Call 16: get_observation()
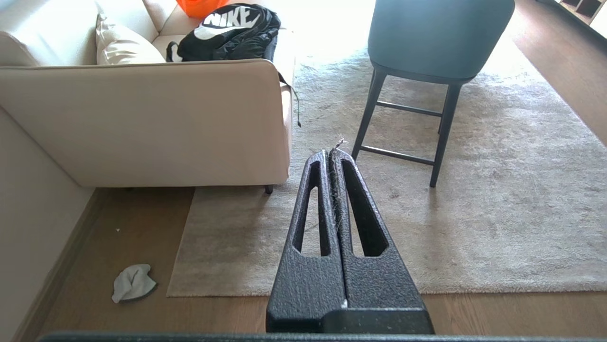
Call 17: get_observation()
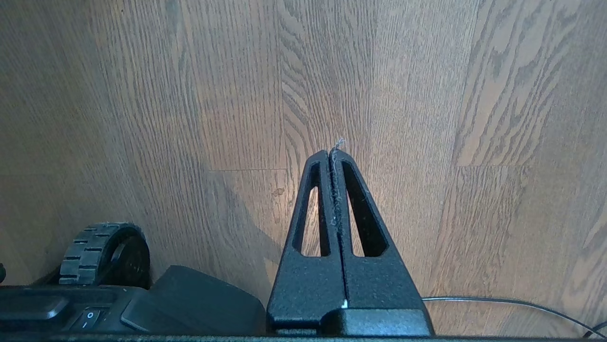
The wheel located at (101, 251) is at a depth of 426mm.
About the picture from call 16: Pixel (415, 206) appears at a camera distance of 1294mm.
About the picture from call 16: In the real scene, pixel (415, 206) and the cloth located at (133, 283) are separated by 1126mm, point to point.
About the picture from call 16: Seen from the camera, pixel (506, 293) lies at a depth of 1066mm.
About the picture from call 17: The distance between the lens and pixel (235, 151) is 464mm.
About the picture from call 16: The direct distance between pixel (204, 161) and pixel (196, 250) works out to 362mm.
